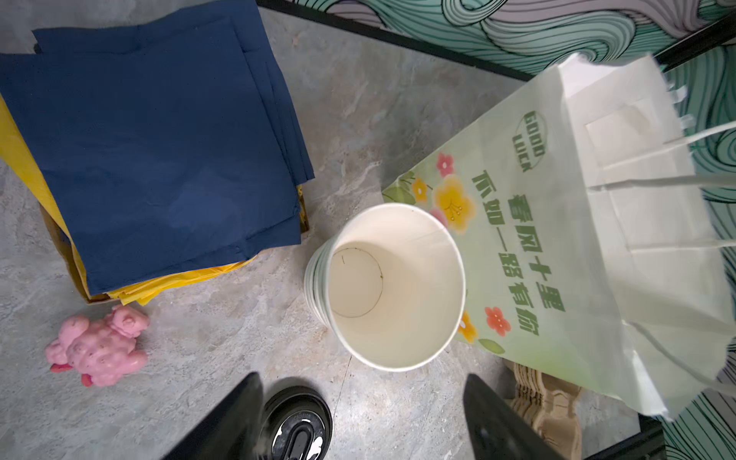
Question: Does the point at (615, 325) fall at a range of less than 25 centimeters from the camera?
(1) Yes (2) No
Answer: 1

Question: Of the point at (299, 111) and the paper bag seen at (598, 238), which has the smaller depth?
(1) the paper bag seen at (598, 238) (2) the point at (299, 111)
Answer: 1

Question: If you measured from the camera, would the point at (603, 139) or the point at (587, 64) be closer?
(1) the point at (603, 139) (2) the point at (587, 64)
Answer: 2

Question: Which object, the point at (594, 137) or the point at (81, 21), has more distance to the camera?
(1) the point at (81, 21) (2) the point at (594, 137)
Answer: 1

